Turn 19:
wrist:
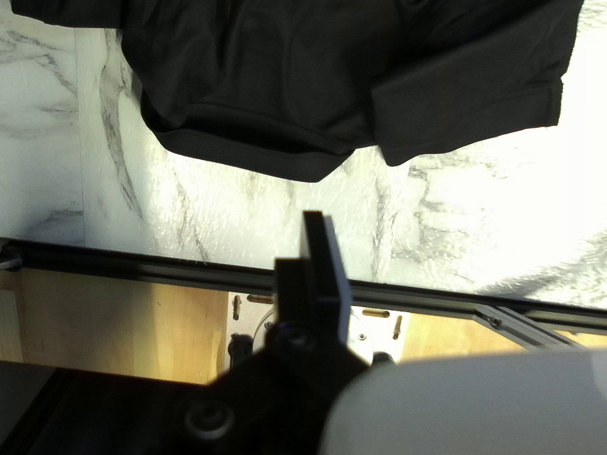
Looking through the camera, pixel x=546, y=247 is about 536 mm away.
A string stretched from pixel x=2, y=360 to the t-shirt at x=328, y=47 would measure 510 mm.
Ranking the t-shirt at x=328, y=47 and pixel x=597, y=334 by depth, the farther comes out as pixel x=597, y=334.
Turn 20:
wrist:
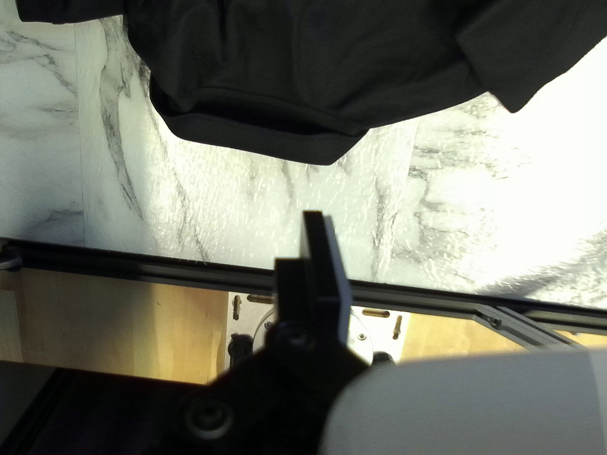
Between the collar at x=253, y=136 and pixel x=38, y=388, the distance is 653 mm.
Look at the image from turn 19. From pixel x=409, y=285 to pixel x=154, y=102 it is 301 mm.
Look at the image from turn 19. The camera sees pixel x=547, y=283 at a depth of 551 mm.
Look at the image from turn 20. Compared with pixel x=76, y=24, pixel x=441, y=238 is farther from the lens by 72 mm.
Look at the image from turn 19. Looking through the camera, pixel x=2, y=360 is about 617 mm away.
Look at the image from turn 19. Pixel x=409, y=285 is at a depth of 557 mm.
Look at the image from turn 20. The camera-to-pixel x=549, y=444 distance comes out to 67 mm.
